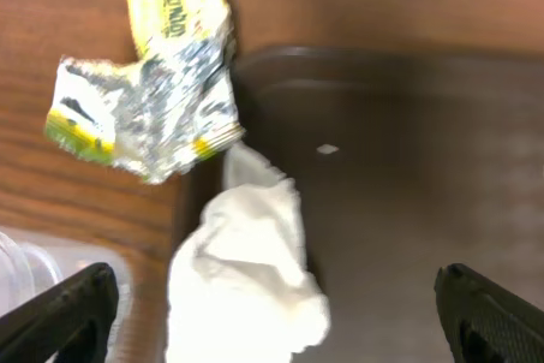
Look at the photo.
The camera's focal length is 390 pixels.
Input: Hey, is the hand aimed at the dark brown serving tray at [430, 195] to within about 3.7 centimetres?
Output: no
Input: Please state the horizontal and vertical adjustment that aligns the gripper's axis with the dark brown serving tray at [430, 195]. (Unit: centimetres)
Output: right: 7.0 centimetres, down: 2.6 centimetres
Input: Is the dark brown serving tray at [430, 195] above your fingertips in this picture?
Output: yes
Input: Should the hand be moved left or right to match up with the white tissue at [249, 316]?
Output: left
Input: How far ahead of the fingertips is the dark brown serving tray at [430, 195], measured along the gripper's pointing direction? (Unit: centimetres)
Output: 8.1 centimetres
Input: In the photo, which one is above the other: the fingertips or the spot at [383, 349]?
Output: the fingertips
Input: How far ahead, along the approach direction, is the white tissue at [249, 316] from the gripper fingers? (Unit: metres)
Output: 0.042 metres
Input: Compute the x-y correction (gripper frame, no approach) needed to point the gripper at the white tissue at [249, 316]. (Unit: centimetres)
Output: left: 1.2 centimetres, down: 6.0 centimetres
